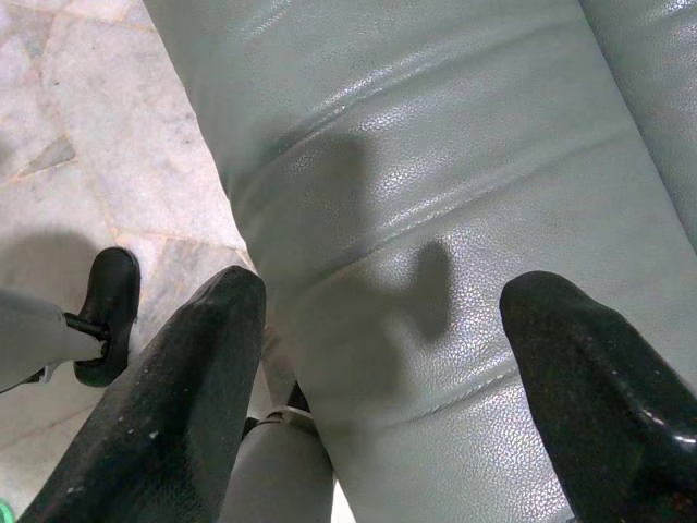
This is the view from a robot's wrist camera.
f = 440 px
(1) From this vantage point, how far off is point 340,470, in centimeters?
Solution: ~19.7 cm.
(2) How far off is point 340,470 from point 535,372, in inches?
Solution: ~5.4 in.
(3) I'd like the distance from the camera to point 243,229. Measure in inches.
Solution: ~8.0 in.
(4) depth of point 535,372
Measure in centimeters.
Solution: ~8.8 cm.
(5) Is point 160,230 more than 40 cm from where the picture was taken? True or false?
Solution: True.
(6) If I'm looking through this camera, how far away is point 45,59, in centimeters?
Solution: ~66.4 cm.
